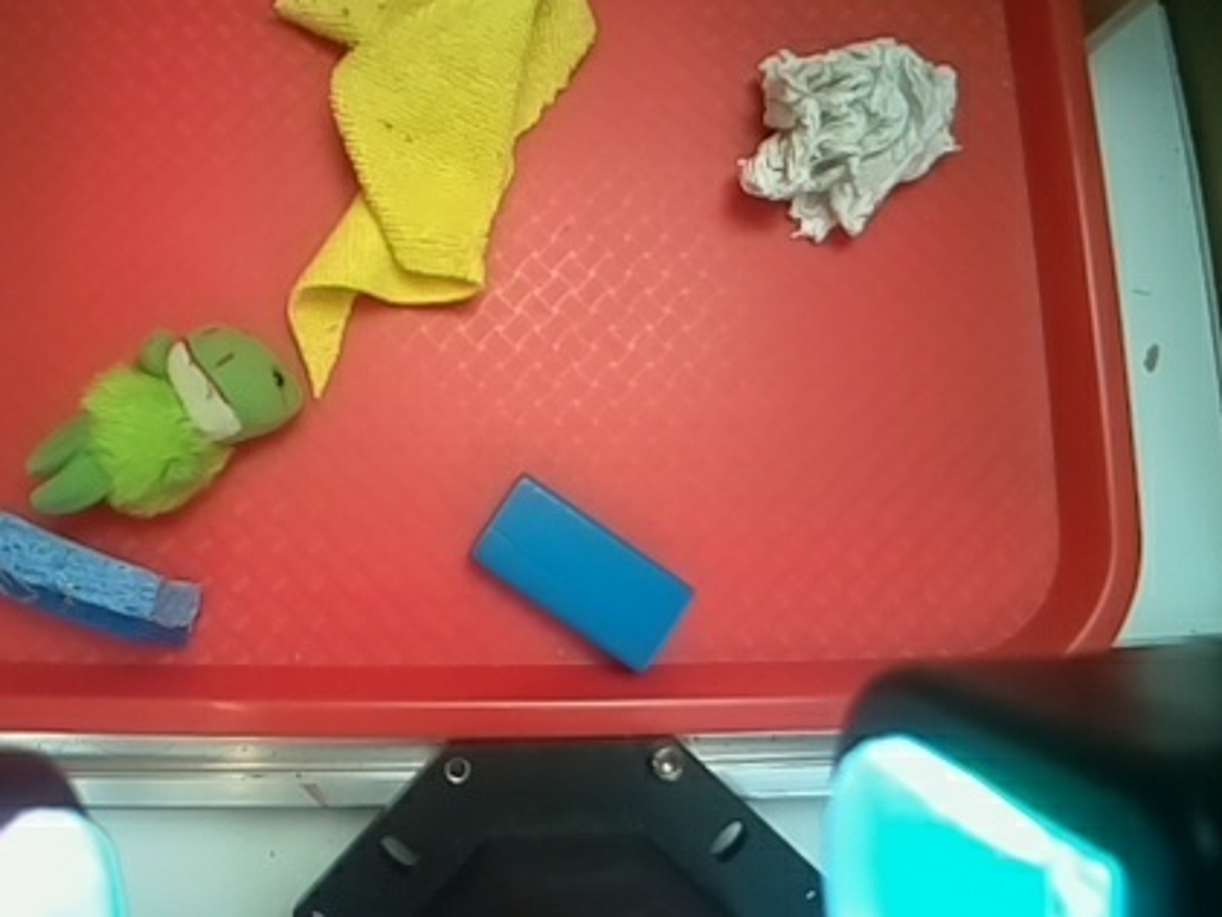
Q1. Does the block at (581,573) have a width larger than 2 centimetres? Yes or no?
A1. Yes.

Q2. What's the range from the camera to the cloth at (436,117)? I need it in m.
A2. 0.293 metres.

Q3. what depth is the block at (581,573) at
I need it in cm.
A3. 28.1 centimetres.

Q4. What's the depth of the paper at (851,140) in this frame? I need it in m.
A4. 0.289 metres.

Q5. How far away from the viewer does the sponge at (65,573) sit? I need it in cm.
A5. 27.4 centimetres.

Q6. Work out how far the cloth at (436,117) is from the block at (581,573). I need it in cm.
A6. 14.5 centimetres.

